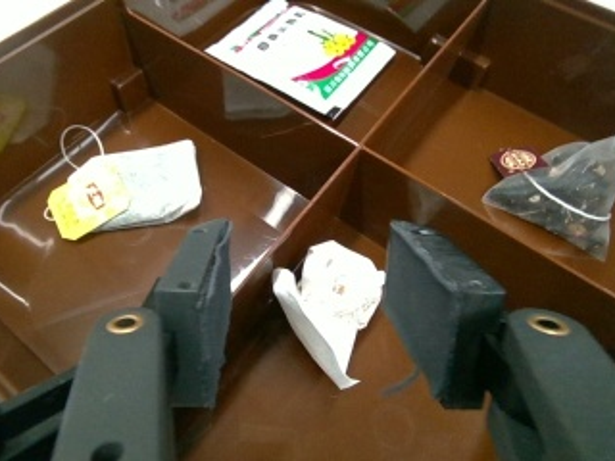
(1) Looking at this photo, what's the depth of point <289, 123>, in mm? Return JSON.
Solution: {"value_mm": 165}
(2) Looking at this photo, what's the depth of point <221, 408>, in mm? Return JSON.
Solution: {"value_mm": 148}
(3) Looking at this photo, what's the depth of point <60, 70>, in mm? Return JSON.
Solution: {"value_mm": 167}
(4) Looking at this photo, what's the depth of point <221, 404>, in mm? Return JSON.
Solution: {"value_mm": 148}
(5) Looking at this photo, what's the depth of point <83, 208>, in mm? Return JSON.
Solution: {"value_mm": 172}
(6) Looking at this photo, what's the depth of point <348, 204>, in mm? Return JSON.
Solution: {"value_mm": 179}
